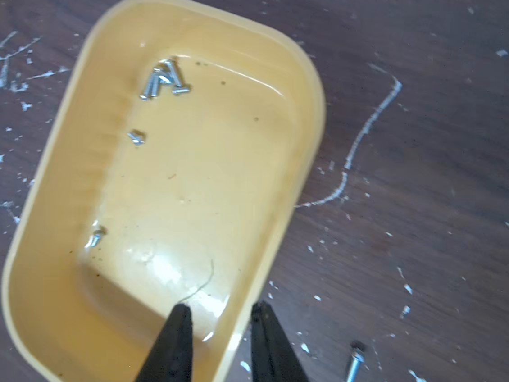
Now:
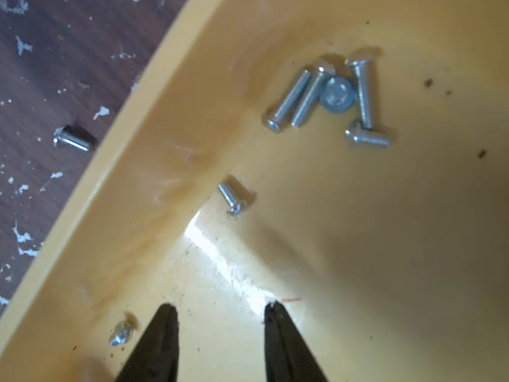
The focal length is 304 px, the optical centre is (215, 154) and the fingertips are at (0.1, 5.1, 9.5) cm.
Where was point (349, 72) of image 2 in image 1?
[167, 67]
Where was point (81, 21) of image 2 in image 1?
[55, 84]
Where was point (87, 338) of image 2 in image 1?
[77, 245]
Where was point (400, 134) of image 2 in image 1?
[193, 85]
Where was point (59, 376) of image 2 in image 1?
[64, 271]
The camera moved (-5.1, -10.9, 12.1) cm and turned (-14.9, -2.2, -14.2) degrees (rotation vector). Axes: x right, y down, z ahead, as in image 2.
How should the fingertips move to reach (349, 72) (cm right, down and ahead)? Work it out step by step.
Match in image 1: (167, 67)
Lens distortion: small
Without the rotation = (167, 67) rotated by (14.9, 2.2, 14.2) degrees = (210, -36)
Shift in x = 210 − 349 = -139 px
Pixels from centre = 210 − 215 = -5 px
Depth = (focal length × move right − pixels from centre × move ahead) ÷ shift = (304 × (-5.1) − (-5) × 12.1) ÷ (-139) = (-1550.4 − (-60.5)) ÷ (-139) = -1489.9 ÷ (-139) = 10.7 cm
Right of the camera ≈ 4.7 cm
Down from the camera ≈ -2.7 cm
From the fingertips = (right, down, depth) − fingertips = (4.7, -2.7, 10.7) − (0.1, 5.1, 9.5) = (4.6, -7.8, 1.2) cm
If I closed now, would that point be between the fingertips? no
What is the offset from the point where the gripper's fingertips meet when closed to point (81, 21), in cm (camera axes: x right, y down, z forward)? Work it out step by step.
Match in image 1: (55, 84)
Lens distortion: small
Without the rotation = (55, 84) rotated by (14.9, 2.2, 14.2) degrees = (86, -45)
Shift in y = -45 − 21 = -66 px
Pixels from centre = -45 − 154 = -199 px
Depth = (focal length × move down − pixels from centre × move ahead) ÷ shift = (304 × (-10.9) − (-199) × 12.1) ÷ (-66) = (-3313.6 − (-2407.9)) ÷ (-66) = -905.7 ÷ (-66) = 13.7 cm
Right of the camera ≈ -6.0 cm
Down from the camera ≈ -5.5 cm
From the fingertips = (right, down, depth) − fingertips = (-6.0, -5.5, 13.7) − (0.1, 5.1, 9.5) = (-6.1, -10.6, 4.2) cm
If I closed now, would that point be between the fingertips? no
